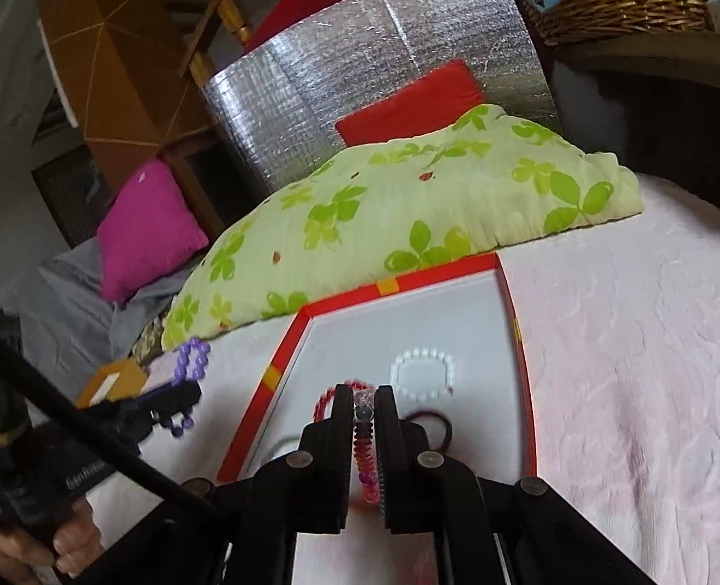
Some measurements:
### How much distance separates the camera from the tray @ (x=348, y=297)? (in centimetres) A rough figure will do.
Estimated at 44 centimetres.

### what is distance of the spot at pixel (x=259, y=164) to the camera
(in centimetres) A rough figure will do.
Depth: 106 centimetres.

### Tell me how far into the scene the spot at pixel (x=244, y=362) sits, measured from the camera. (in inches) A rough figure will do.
Around 18 inches.

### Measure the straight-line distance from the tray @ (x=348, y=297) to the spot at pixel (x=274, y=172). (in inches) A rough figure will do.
I get 32 inches.

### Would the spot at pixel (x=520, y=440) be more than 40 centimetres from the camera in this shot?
no

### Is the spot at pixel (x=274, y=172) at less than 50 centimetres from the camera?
no

